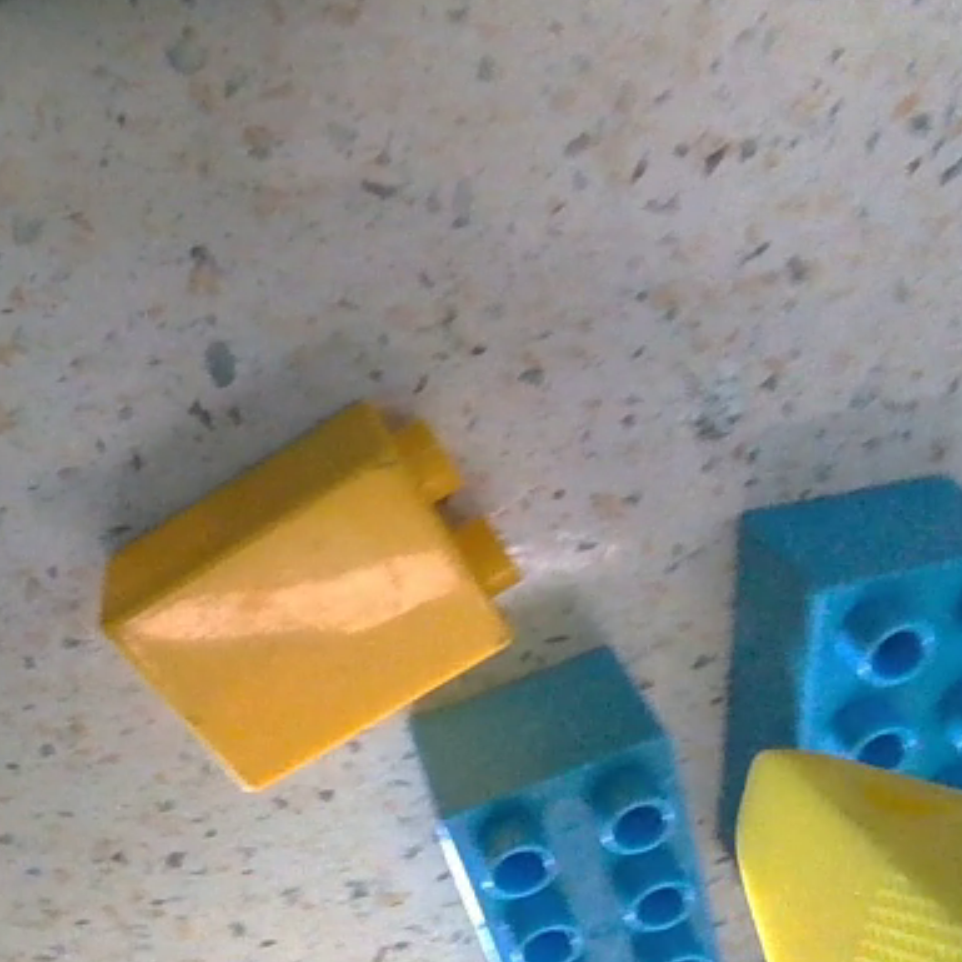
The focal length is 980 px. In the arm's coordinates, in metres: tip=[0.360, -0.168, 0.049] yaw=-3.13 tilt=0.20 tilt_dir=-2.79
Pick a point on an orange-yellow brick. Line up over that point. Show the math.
Orange-yellow brick: at (301, 593)
Where the gripper would land: (321, 656)
Gap right in the image: about -0.002 m
Gap up in the image: about 0.008 m
Image right, in the arm's axes = (cos(yaw), sin(yaw)) = (cos(-3.13), sin(-3.13)) = (-1.000, -0.012)
Image up, in the arm's axes = (-sin(yaw), cos(yaw)) = (0.012, -1.000)
Move = gap right * image right + gap up * image up = -0.002 * (-1.000, -0.012) + 0.008 * (0.012, -1.000) = (0.002, -0.008) m
New position = tip + move = (0.360, -0.168) + (0.002, -0.008) = (0.362, -0.176) m
Distance to move = sqrt(0.002^2 + (-0.008)^2) = 0.008 m
Lined up before the move (within 0.02 m)? 0.008 < 0.02, so yes
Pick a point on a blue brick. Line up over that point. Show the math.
Blue brick: at (593, 843)
Where the gripper would land: (321, 656)
Gap right in the image: about 0.036 m
Gap up in the image: about -0.032 m
Image right, in the arm's axes = (cos(yaw), sin(yaw)) = (cos(-3.13), sin(-3.13)) = (-1.000, -0.012)
Image up, in the arm's axes = (-sin(yaw), cos(yaw)) = (0.012, -1.000)
Move = gap right * image right + gap up * image up = 0.036 * (-1.000, -0.012) + (-0.032) * (0.012, -1.000) = (-0.036, 0.032) m
New position = tip + move = (0.360, -0.168) + (-0.036, 0.032) = (0.324, -0.136) m
Distance to move = sqrt((-0.036)^2 + 0.032^2) = 0.048 m
Lined up before the move (within 0.02 m)? 0.048 >= 0.02, so no
